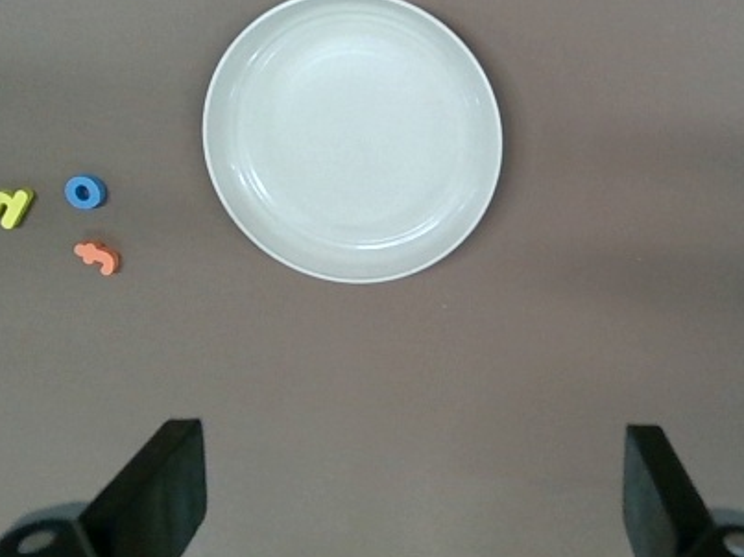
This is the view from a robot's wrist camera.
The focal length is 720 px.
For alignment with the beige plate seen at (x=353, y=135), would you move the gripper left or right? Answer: left
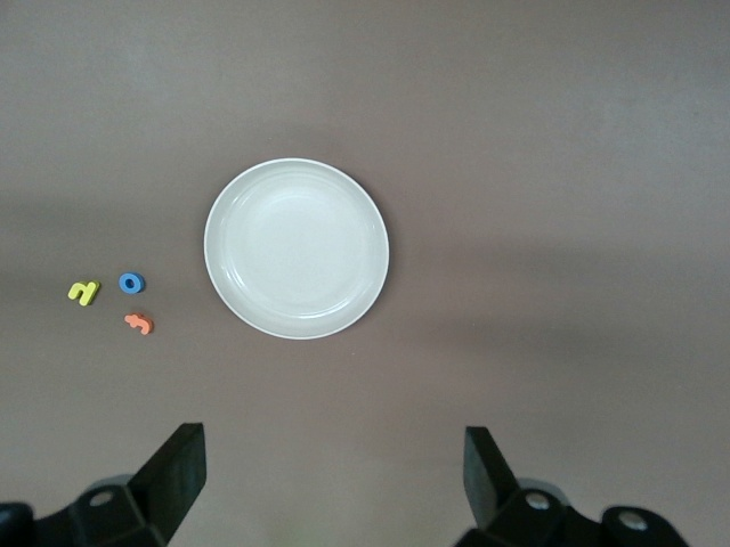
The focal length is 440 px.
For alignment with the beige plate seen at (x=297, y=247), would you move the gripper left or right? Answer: left
